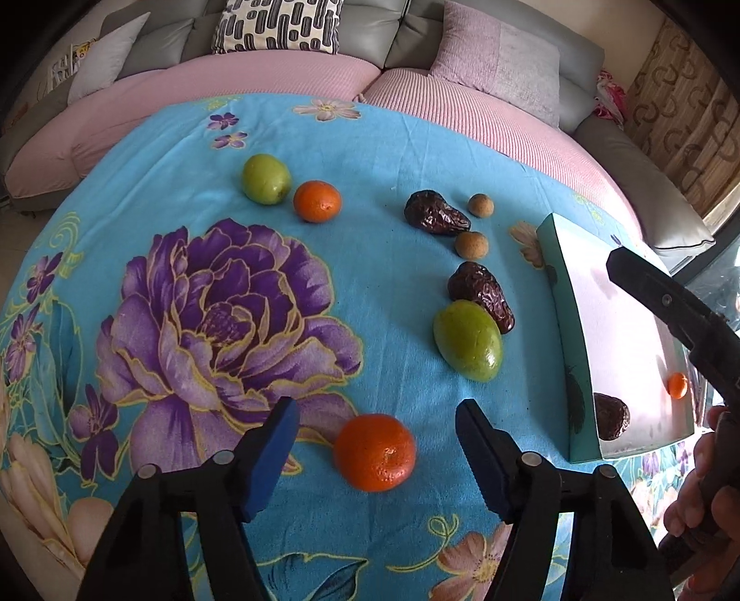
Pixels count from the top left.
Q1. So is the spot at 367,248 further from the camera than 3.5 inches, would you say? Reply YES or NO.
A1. YES

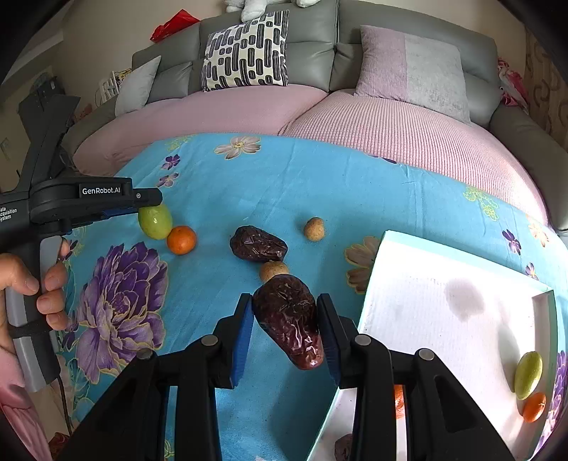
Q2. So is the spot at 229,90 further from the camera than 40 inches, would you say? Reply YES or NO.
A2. NO

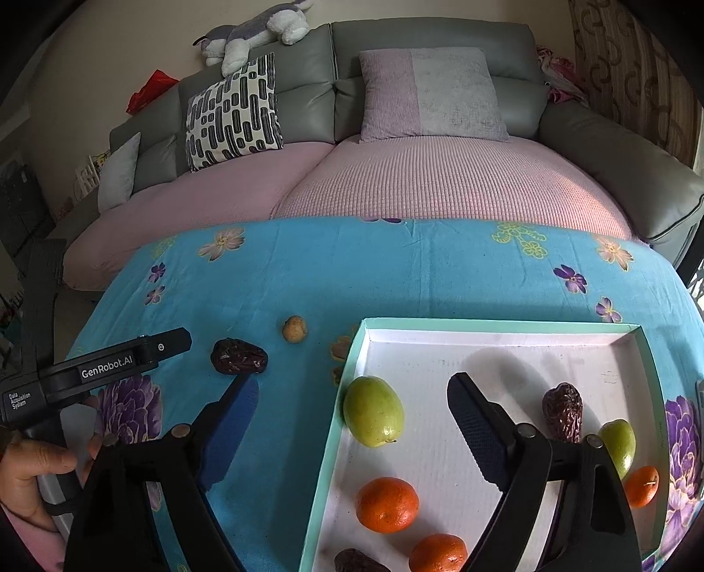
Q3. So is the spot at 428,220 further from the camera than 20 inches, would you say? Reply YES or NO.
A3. NO

